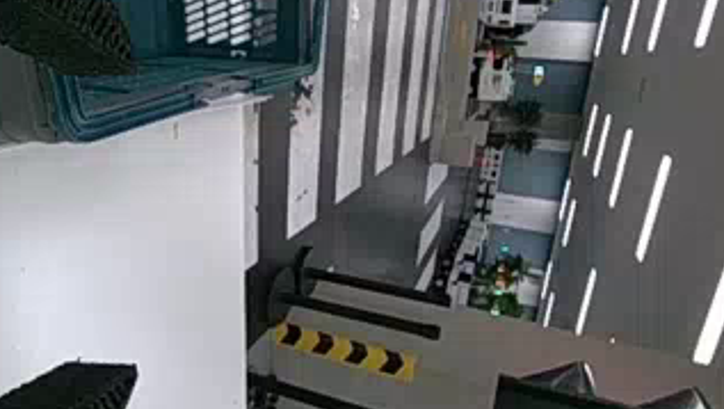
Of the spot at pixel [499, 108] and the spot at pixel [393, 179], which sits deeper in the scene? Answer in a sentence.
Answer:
My answer is the spot at pixel [499, 108].
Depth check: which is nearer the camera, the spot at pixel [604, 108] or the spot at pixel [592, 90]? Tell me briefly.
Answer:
Going with the spot at pixel [604, 108].
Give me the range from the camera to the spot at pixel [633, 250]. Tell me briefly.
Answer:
Somewhere near 6.42 meters.
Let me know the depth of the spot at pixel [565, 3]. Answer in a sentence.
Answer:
Its depth is about 13.68 meters.
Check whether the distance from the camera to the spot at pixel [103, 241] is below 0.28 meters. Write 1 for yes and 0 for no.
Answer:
0
